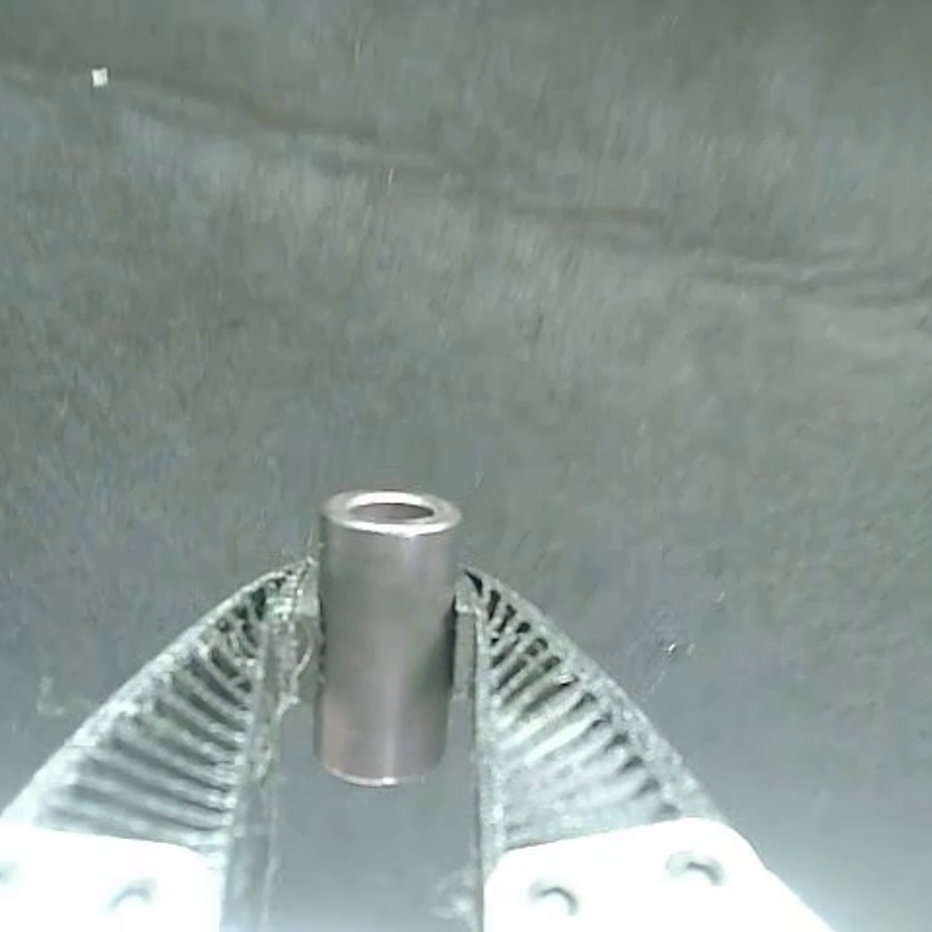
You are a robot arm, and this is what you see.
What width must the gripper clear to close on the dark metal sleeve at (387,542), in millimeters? 18
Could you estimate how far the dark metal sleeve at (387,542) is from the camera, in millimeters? 114
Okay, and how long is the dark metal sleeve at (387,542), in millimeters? 40
